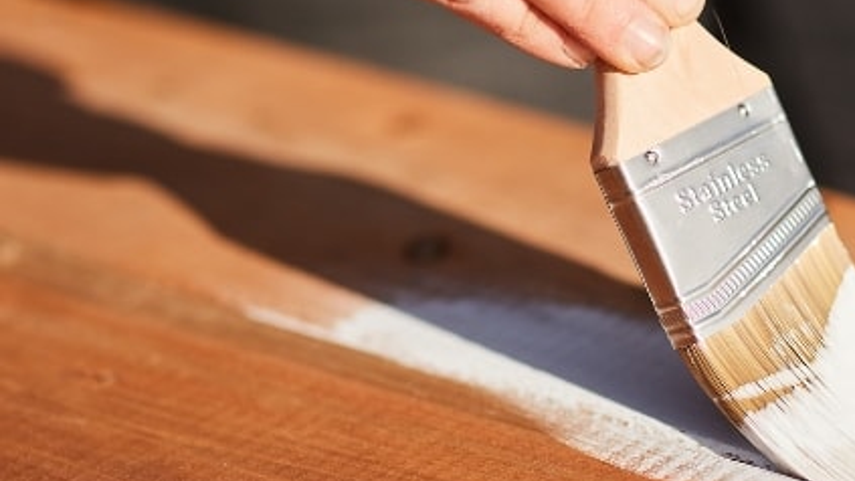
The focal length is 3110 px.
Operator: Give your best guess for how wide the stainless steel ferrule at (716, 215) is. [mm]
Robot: approx. 49 millimeters
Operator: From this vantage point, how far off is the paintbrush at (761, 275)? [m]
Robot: approx. 0.797 meters
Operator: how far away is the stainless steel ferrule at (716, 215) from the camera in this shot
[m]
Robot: approx. 0.787 meters
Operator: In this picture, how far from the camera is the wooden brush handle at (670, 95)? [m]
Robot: approx. 0.788 meters
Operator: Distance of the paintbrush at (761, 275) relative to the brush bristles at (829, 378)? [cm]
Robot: approx. 3.2 centimeters
